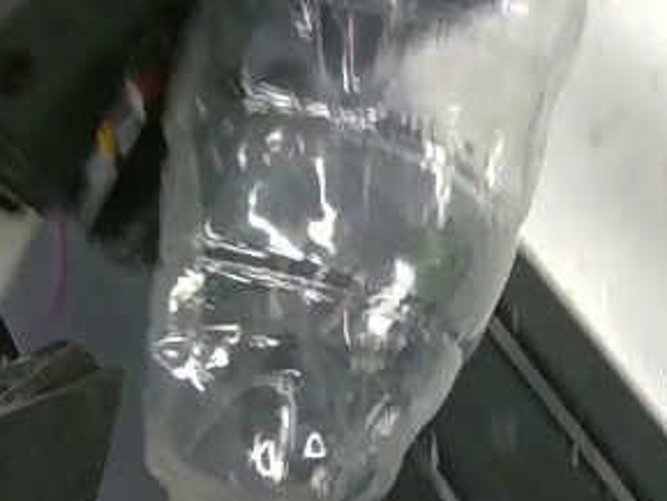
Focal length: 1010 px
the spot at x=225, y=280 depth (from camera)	17.6 centimetres
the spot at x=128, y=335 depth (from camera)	57.5 centimetres
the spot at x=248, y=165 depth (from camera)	17.9 centimetres
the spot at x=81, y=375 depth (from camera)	13.7 centimetres
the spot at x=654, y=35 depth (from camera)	44.0 centimetres
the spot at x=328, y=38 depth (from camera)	18.0 centimetres
